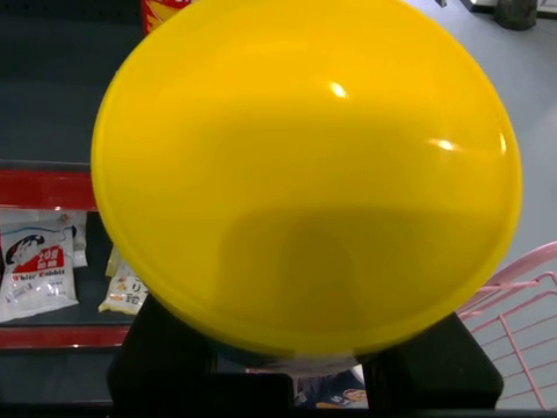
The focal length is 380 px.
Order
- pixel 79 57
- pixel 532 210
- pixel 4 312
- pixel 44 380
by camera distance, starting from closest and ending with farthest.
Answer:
pixel 79 57
pixel 4 312
pixel 44 380
pixel 532 210

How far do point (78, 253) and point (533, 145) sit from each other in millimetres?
2278

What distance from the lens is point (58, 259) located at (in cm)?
66.6

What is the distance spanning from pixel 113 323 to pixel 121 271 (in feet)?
0.306

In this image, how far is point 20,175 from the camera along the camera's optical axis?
1.079 feet

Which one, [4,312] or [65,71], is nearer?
[65,71]

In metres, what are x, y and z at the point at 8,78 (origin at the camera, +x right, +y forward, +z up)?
(-0.307, 0.413, 0.149)

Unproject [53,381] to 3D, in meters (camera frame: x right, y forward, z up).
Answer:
(-0.562, 0.910, -0.431)

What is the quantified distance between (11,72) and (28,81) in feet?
0.096

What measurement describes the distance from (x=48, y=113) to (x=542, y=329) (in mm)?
1620

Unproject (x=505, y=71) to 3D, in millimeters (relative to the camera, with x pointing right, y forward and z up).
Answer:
(1428, 2549, 872)

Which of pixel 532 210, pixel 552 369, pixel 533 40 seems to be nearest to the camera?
pixel 552 369

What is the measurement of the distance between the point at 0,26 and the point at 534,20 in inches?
140.14

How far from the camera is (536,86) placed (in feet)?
8.174

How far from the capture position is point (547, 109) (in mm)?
2359

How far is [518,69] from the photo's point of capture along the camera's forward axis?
2582 mm

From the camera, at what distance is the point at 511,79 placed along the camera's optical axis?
250.3cm

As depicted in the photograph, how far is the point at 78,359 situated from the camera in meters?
0.944

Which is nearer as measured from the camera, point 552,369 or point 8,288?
point 8,288

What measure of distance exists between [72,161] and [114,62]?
0.183 metres

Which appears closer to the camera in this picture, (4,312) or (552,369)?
(4,312)

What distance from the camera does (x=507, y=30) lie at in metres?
2.848

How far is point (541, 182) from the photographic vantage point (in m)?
1.977
